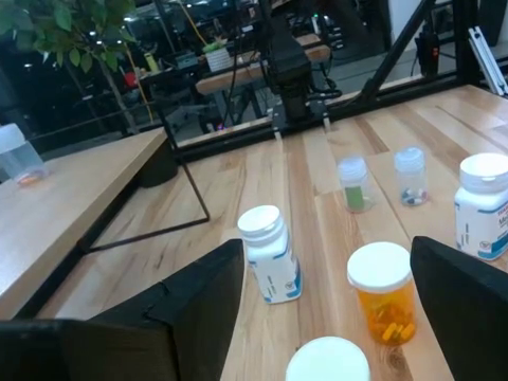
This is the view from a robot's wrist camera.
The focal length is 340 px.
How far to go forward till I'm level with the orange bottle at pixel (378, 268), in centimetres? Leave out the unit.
10.4

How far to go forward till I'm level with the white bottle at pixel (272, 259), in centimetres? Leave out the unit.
16.1

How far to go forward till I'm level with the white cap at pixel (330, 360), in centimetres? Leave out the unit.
4.5

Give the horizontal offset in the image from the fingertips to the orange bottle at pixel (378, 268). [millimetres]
right by 45

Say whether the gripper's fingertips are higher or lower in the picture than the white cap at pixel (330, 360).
Higher.

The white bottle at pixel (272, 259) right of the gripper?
No.

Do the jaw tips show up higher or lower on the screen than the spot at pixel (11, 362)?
Higher.

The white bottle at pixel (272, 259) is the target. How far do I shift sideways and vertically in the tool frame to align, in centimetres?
left by 3.1, then down by 9.8

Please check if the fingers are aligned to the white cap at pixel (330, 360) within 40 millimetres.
No.

